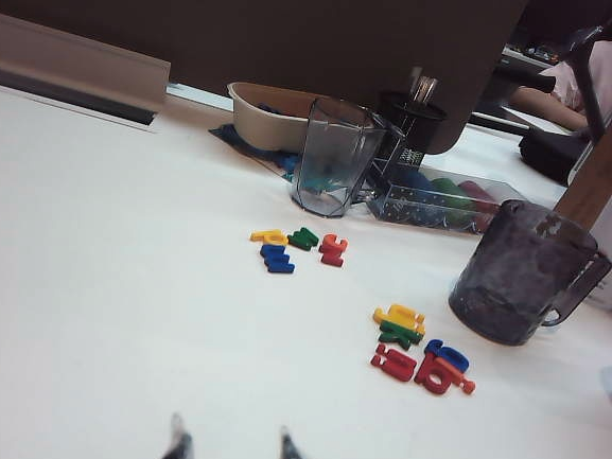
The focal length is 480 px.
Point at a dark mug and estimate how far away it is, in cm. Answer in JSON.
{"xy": [535, 264], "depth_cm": 36.3}
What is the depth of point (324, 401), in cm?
29.7
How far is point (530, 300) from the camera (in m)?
0.377
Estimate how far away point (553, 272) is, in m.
0.363
